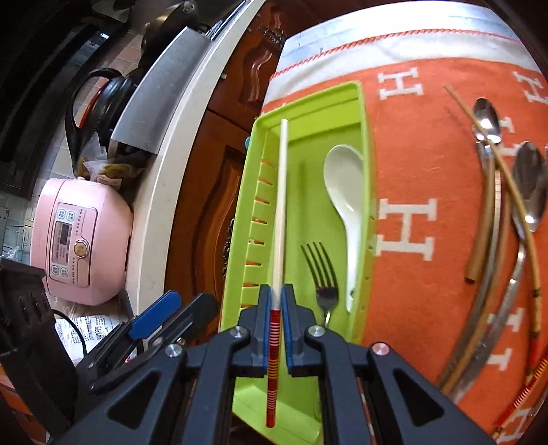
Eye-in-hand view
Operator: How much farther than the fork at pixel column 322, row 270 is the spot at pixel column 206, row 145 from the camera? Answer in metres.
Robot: ~0.147 meters.
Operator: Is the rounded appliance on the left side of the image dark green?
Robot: No, the rounded appliance on the left is pink.
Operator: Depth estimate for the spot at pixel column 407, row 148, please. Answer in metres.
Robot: ~0.134 meters.
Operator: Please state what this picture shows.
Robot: The picture shows a robotic gripper holding a thin stick above a container of utensils on a table covered with a patterned cloth.
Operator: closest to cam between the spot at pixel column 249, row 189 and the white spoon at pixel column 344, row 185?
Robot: The white spoon at pixel column 344, row 185.
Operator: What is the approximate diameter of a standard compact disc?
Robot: About 12 centimetres.
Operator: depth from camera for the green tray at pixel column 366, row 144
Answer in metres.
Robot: ~0.114 meters.
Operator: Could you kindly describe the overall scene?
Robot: A black gripper reaches over a table in what appears to be a kitchen, where utensils lie in a container and directly on the cloth. Carved wooden cabinet doors and a counter with an appliance and cookware are visible to the left.
